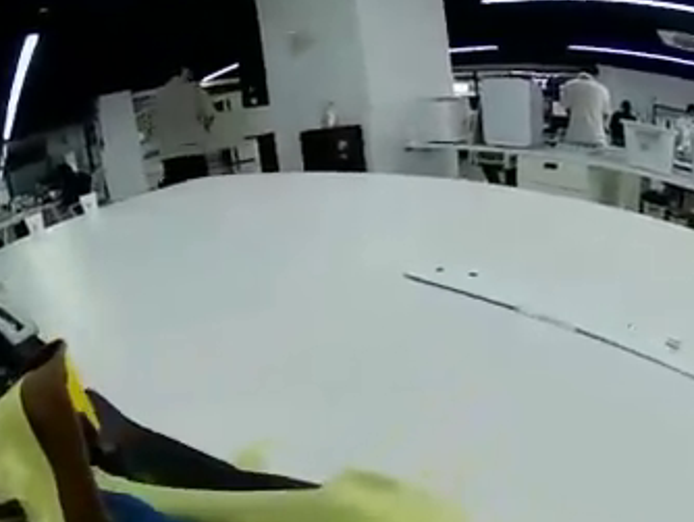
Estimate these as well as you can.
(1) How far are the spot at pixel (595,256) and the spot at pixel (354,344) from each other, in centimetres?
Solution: approximately 35.1cm
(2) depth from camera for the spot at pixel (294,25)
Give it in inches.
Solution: approximately 112.7in
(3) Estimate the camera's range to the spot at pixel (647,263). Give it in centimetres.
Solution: approximately 46.7cm
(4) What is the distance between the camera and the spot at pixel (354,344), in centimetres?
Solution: approximately 30.8cm
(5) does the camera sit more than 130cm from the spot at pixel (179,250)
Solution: no
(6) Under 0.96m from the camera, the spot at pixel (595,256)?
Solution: yes
